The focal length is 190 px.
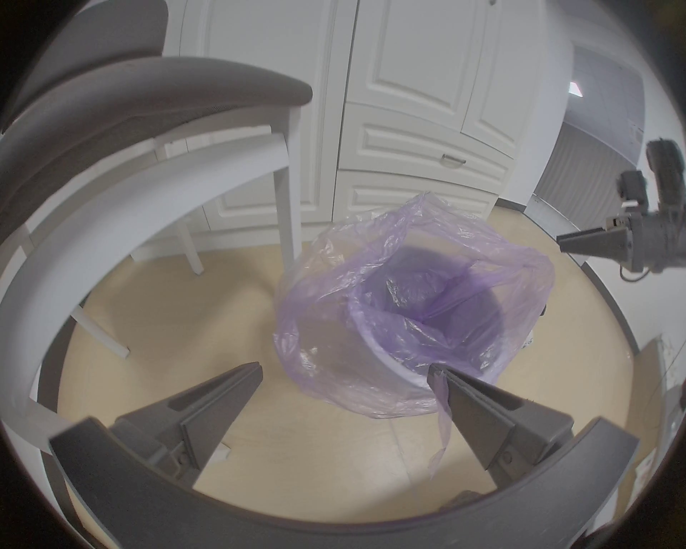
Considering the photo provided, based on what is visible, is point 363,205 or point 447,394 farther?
point 363,205

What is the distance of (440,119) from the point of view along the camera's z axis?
415 millimetres

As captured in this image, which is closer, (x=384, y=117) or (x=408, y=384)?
(x=408, y=384)

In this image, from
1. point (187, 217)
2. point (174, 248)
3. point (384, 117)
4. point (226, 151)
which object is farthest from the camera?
point (174, 248)

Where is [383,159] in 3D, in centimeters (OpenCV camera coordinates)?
(12.0, -34.2, 48.5)

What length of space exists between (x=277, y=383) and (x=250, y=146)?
388 millimetres

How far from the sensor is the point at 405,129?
1.402ft

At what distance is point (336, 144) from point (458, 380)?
0.542 metres

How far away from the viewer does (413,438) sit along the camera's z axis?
0.898ft

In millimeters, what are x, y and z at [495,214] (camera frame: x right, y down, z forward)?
(1324, -530, 1279)

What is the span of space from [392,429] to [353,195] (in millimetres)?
619

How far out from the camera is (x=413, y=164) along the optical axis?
514 mm

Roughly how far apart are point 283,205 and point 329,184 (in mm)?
339

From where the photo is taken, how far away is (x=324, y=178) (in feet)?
1.629

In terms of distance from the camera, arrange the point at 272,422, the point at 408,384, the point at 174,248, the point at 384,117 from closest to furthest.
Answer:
the point at 408,384 → the point at 272,422 → the point at 384,117 → the point at 174,248

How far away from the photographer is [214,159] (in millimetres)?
103

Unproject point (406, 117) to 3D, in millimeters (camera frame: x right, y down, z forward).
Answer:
(178, -440, 400)

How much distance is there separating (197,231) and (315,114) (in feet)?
1.616

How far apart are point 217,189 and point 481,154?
819mm

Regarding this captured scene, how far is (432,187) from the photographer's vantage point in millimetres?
591

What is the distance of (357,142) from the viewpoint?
435 mm

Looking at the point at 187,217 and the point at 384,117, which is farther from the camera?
the point at 187,217

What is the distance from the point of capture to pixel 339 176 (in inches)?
19.72
